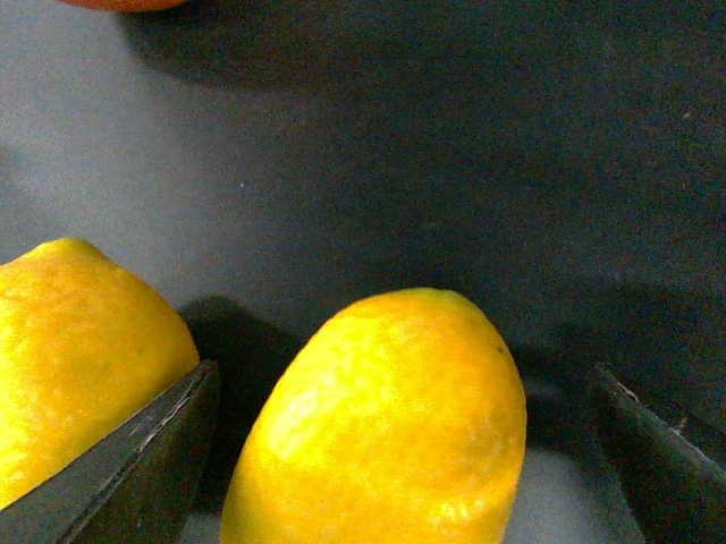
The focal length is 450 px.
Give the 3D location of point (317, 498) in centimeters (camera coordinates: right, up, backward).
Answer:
(-0.7, -3.6, -7.3)

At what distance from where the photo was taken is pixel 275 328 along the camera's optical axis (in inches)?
5.14

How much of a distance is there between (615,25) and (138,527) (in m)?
0.17

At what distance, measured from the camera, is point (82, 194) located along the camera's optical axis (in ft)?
0.51

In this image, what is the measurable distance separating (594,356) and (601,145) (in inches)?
2.36

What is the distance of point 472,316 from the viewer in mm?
92

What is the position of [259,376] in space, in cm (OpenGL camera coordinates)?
(-2.9, -2.8, -12.7)

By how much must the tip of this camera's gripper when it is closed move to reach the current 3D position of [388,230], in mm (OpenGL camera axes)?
(0, 36, -32)

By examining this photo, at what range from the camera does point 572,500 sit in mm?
109

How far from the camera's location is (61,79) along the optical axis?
164 mm

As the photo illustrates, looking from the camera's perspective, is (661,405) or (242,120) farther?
(242,120)

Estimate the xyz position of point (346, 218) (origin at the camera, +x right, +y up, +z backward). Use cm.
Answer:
(-0.5, 1.8, -13.5)

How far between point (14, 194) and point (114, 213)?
0.141 feet

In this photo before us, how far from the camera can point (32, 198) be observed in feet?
0.52

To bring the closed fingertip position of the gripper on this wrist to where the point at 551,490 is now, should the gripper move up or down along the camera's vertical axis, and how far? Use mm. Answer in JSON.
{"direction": "down", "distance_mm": 30}

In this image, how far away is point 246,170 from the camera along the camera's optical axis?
0.471ft

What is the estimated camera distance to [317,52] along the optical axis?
0.486 feet

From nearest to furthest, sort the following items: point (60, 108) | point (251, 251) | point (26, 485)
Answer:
point (26, 485)
point (251, 251)
point (60, 108)

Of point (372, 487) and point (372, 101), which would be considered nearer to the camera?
point (372, 487)

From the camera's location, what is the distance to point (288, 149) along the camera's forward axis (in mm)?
143

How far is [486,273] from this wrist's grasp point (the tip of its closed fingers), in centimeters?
4.3

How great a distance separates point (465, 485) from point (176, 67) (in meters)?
0.16

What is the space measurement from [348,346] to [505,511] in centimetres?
4.0

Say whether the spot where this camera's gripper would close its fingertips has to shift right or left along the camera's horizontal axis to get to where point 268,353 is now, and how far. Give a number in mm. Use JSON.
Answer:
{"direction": "left", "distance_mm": 35}

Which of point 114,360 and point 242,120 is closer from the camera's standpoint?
point 114,360

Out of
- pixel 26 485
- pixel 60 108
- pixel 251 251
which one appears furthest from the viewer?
pixel 60 108
